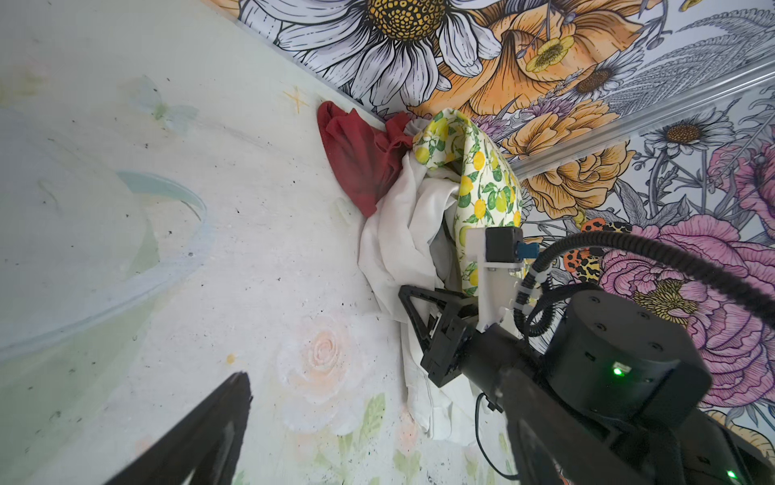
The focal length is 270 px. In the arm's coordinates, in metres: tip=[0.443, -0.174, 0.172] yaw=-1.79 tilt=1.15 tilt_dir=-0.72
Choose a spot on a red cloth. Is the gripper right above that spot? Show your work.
Red cloth: at (364, 152)
Going straight down, the gripper lands at: (206, 386)
Error right in the image ~ 0.109 m
Error up in the image ~ 0.245 m
Image right, in the arm's axes = (cos(yaw), sin(yaw)) = (cos(-1.79), sin(-1.79)) = (-0.217, -0.976)
Image up, in the arm's axes = (-sin(yaw), cos(yaw)) = (0.976, -0.217)
Move = error right * image right + error up * image up = 0.109 * (-0.217, -0.976) + 0.245 * (0.976, -0.217) = (0.215, -0.160) m
Target = tip + move = (0.443, -0.174) + (0.215, -0.160) = (0.658, -0.334) m
Length of the move = sqrt(0.215**2 + (-0.160)**2) = 0.268 m
Lined up (within 0.02 m)? 0.268 >= 0.02, so no
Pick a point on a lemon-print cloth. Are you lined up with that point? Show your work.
Lemon-print cloth: at (453, 142)
Going straight down, the gripper lands at: (206, 386)
Error right in the image ~ 0.188 m
Error up in the image ~ 0.261 m
Image right, in the arm's axes = (cos(yaw), sin(yaw)) = (cos(-1.79), sin(-1.79)) = (-0.217, -0.976)
Image up, in the arm's axes = (-sin(yaw), cos(yaw)) = (0.976, -0.217)
Move = error right * image right + error up * image up = 0.188 * (-0.217, -0.976) + 0.261 * (0.976, -0.217) = (0.214, -0.240) m
Target = tip + move = (0.443, -0.174) + (0.214, -0.240) = (0.657, -0.414) m
Length of the move = sqrt(0.214**2 + (-0.240)**2) = 0.322 m
Lined up (within 0.02 m)? 0.322 >= 0.02, so no
